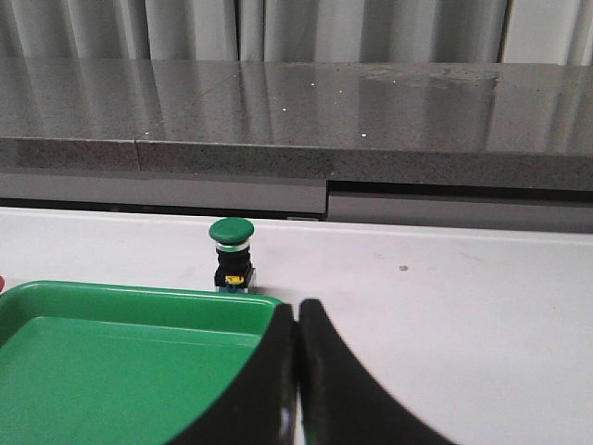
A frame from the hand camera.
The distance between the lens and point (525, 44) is 942 millimetres.
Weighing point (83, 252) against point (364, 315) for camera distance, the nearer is point (364, 315).
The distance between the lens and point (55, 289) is 399 millimetres.
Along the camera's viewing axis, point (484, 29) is 941 millimetres out.
